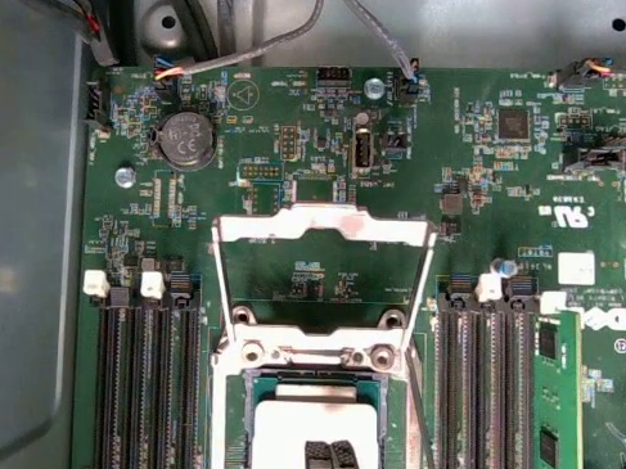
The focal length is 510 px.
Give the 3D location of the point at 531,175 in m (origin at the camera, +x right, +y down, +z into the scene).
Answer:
(0.081, -0.022, 0.193)

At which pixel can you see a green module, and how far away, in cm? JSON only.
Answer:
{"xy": [554, 425], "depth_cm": 16.6}

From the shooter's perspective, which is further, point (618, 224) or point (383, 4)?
point (383, 4)

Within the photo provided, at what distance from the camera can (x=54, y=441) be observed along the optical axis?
17.4 cm

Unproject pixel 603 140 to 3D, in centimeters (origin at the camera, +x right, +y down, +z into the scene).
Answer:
(10.7, -3.5, 19.3)

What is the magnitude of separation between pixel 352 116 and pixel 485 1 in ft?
0.26

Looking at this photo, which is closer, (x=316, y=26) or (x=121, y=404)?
(x=121, y=404)

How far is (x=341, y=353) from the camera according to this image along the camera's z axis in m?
0.18

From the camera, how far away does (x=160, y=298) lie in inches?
6.93

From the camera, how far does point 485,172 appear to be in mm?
193

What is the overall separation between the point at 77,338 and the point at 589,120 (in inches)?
8.20

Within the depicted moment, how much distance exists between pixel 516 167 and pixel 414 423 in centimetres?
10.1

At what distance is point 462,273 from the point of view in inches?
7.47

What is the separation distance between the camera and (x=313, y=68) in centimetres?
19.6

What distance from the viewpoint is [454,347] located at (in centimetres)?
18.5

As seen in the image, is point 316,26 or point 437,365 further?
point 316,26

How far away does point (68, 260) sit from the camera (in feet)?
0.60

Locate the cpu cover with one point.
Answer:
[323, 230]

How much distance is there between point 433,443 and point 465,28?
0.16m
